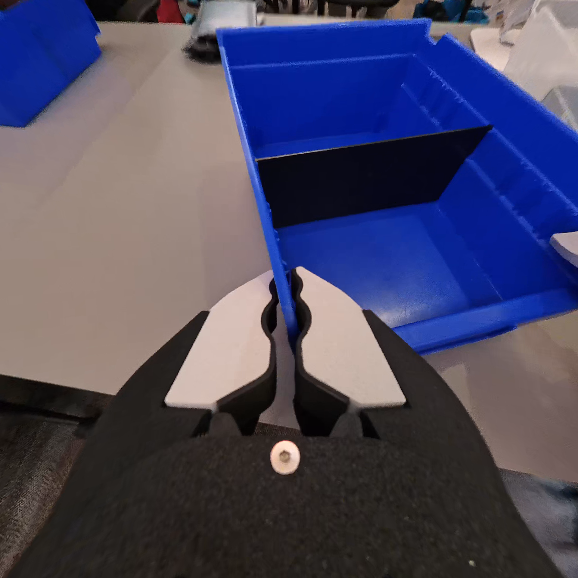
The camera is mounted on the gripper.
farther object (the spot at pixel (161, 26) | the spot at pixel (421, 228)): the spot at pixel (161, 26)
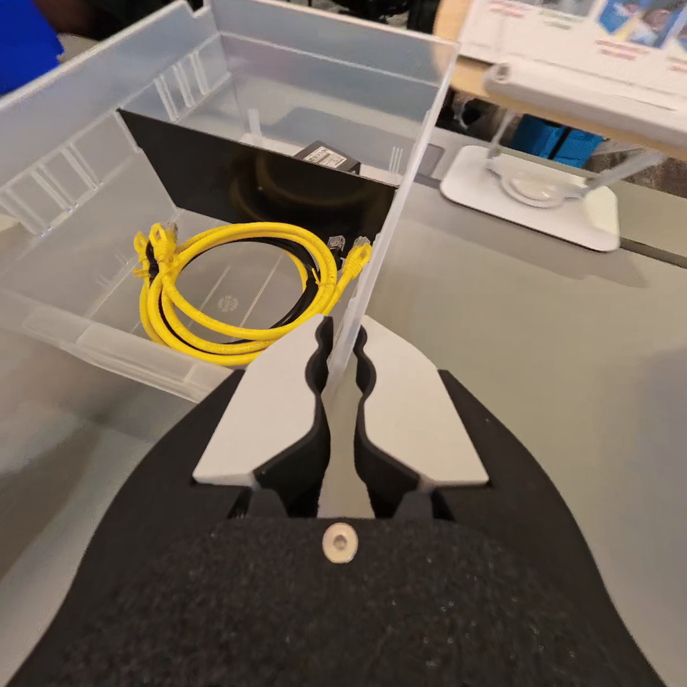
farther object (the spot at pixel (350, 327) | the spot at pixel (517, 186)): the spot at pixel (517, 186)
